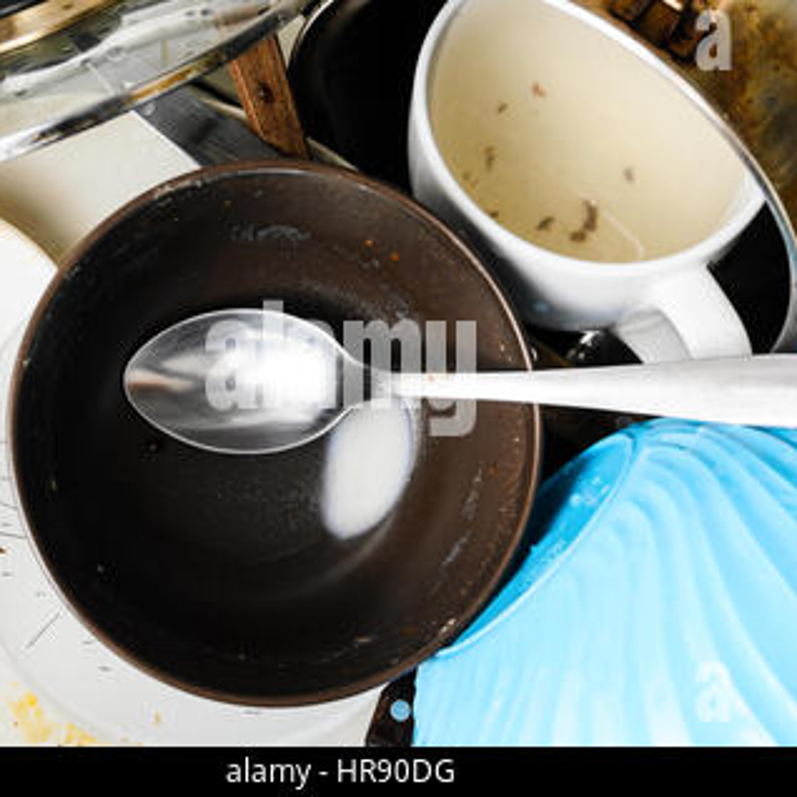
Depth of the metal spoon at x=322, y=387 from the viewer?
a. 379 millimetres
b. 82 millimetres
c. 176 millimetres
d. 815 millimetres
a
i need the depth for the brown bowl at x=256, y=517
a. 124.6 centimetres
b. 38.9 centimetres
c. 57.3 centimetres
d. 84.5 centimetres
b
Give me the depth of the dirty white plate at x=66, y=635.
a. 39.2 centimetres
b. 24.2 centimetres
a
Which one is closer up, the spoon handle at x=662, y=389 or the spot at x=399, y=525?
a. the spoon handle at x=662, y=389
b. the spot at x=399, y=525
a
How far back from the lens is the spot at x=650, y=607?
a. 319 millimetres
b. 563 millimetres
a
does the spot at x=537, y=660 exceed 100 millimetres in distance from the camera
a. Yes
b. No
a
